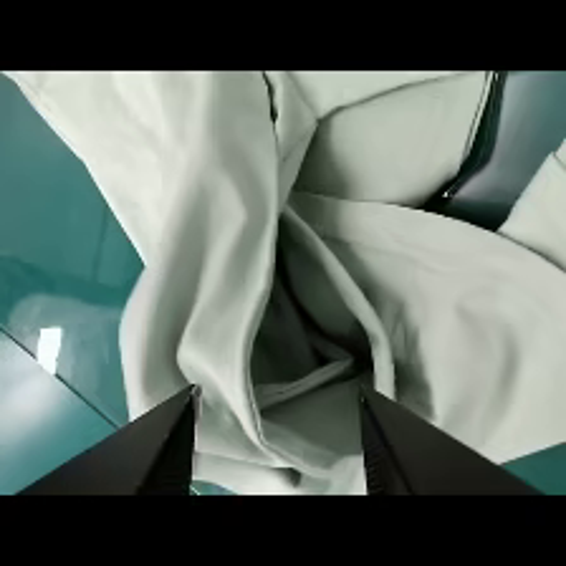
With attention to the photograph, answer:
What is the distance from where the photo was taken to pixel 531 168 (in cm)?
23.9

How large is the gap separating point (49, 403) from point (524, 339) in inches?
15.27

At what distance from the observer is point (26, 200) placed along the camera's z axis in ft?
1.467

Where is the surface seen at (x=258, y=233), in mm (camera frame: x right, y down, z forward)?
(6, -36, 256)

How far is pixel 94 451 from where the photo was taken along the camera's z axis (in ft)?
0.398

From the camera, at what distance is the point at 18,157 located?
1.444ft

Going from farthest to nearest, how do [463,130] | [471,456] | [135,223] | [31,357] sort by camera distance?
1. [31,357]
2. [135,223]
3. [463,130]
4. [471,456]

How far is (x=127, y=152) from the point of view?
0.349m

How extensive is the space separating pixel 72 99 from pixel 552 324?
1.002 feet

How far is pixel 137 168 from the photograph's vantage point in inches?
13.61

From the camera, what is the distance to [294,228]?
0.278m

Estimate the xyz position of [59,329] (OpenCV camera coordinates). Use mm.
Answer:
(-149, 12, 464)

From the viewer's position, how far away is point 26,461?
55.2 centimetres

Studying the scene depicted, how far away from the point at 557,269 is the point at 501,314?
0.032m

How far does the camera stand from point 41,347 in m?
0.485

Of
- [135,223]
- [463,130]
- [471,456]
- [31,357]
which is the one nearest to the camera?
[471,456]

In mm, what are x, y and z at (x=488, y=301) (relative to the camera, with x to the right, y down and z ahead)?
(109, -6, 261)

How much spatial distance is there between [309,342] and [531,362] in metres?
0.101

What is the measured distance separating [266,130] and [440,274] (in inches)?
4.13

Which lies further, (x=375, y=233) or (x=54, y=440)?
(x=54, y=440)

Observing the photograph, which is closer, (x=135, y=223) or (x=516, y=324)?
(x=516, y=324)

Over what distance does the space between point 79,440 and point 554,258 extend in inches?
15.24

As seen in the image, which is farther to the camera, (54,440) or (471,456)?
(54,440)
